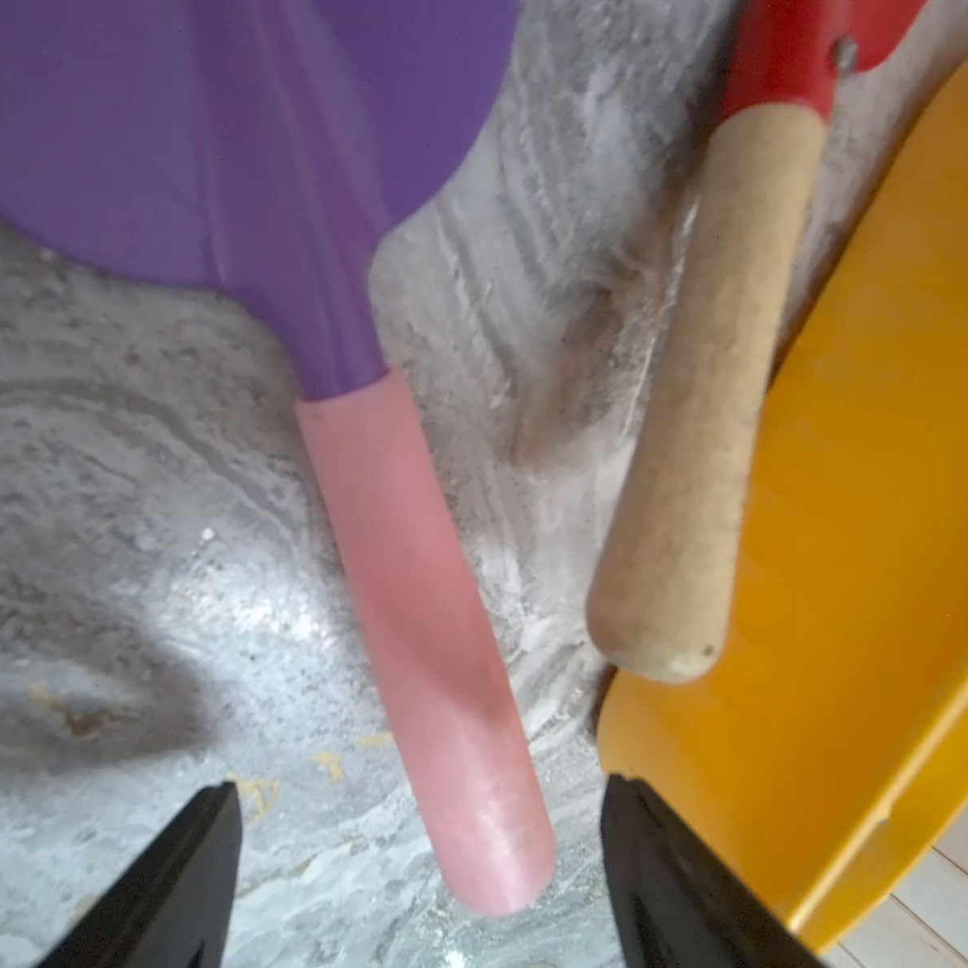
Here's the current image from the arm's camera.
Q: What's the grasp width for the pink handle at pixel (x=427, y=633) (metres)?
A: 0.020
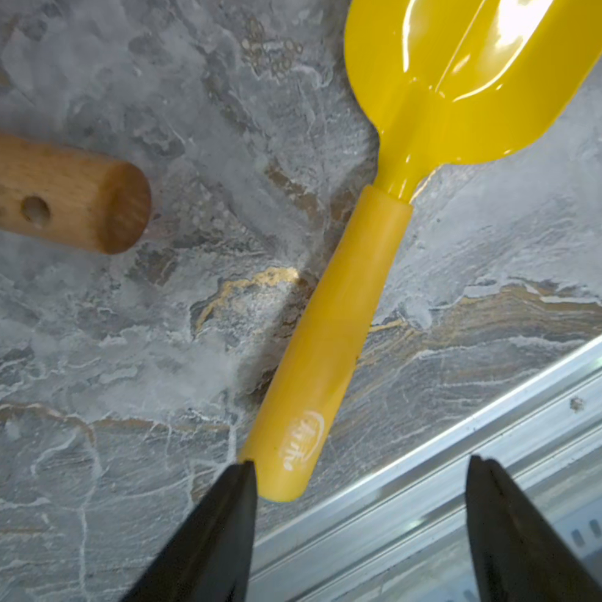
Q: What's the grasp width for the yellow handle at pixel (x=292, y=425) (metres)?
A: 0.022
